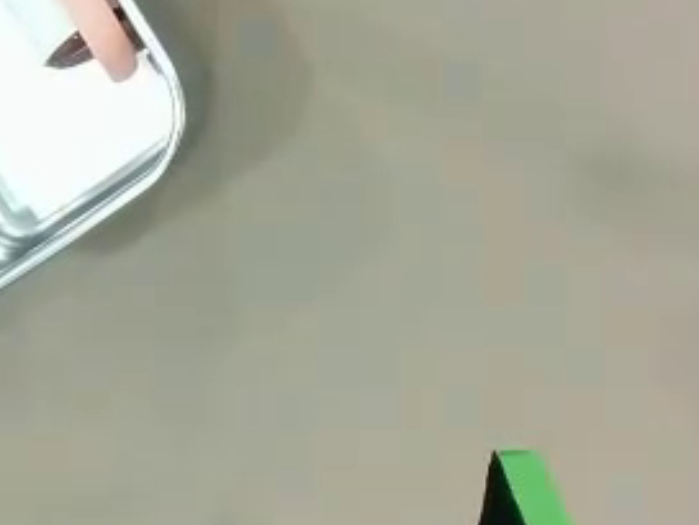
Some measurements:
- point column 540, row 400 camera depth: 35 centimeters
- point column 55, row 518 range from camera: 40 centimeters
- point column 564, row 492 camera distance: 36 centimeters
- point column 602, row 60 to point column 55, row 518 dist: 30 centimeters
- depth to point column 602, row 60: 32 centimeters
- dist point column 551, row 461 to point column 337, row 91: 17 centimeters
